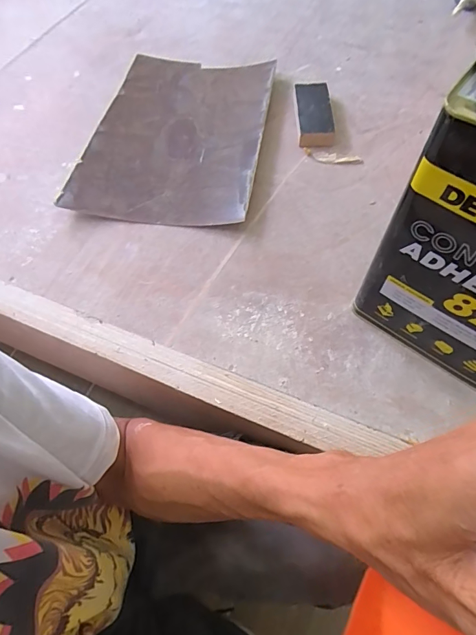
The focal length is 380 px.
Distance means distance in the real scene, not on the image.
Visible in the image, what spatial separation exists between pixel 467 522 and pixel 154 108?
0.683m

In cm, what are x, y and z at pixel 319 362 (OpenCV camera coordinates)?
(8.7, 4.8, 40.6)

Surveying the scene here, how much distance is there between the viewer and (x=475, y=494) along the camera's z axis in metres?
0.120

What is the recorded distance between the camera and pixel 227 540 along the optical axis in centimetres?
32.8

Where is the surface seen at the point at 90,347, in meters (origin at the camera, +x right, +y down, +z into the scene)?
(-0.146, 0.030, 0.377)

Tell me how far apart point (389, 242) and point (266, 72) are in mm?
501

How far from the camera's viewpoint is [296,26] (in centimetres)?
77.0

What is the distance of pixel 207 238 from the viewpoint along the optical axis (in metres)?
0.492

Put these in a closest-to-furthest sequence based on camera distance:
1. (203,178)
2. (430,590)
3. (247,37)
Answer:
(430,590) < (203,178) < (247,37)

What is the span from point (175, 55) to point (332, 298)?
576mm

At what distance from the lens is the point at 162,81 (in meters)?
0.661

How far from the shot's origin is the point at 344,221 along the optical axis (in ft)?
1.646

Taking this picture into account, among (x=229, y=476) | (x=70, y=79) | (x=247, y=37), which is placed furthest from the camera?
(x=247, y=37)

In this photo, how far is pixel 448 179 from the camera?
24.5 cm

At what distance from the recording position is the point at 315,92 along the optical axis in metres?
0.618

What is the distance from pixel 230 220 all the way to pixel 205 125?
224 mm

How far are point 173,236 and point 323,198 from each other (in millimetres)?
213

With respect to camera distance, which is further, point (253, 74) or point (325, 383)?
point (253, 74)

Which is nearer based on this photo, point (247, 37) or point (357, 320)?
point (357, 320)

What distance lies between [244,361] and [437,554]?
0.287 meters

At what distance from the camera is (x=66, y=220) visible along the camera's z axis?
1.685ft

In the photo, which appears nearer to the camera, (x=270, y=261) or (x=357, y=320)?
(x=357, y=320)

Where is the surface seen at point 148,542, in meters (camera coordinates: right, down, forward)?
(-0.089, 0.223, 0.375)
